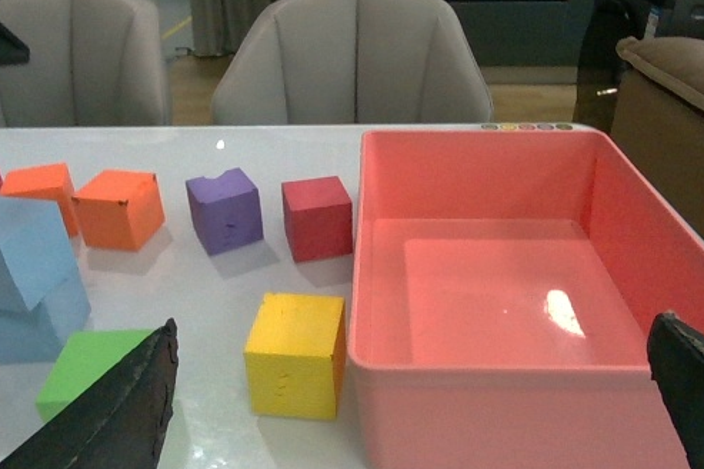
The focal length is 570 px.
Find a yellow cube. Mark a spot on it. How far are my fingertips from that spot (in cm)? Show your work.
Where the fingertips would meet: pixel (388, 333), depth ~ 10.0 cm
Yellow cube: pixel (296, 342), depth ~ 37.9 cm
Forward = object depth - fingertip depth = 37.9 - 10.0 = 27.9 cm
Right of the fingertips ~ -4.0 cm
Down from the fingertips ~ 6.8 cm
Total distance = sqrt(forward**2 + right**2 + down**2) = sqrt(27.9**2 + (-4.0)**2 + 6.8**2) = 29.0 cm
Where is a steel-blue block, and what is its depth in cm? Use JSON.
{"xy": [4, 252], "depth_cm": 38.4}
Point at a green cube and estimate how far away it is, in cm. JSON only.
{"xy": [90, 355], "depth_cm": 36.8}
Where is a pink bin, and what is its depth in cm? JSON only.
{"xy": [521, 259], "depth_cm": 56.2}
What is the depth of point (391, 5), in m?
1.02
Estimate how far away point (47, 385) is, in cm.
35.0
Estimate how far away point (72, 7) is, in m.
1.09
